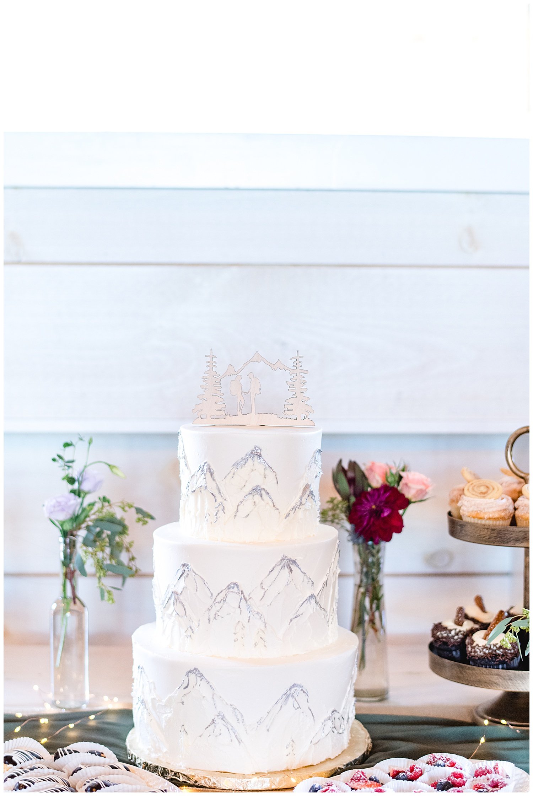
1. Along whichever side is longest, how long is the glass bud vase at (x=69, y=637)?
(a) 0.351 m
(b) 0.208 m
(b) 0.208 m
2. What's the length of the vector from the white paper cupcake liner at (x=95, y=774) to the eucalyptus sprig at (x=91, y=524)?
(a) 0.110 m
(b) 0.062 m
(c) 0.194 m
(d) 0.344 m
(d) 0.344 m
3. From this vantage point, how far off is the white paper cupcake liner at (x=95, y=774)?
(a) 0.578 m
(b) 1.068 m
(b) 1.068 m
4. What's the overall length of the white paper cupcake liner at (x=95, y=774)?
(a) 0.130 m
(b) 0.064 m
(b) 0.064 m
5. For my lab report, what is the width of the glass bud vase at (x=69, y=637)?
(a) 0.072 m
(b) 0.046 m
(b) 0.046 m
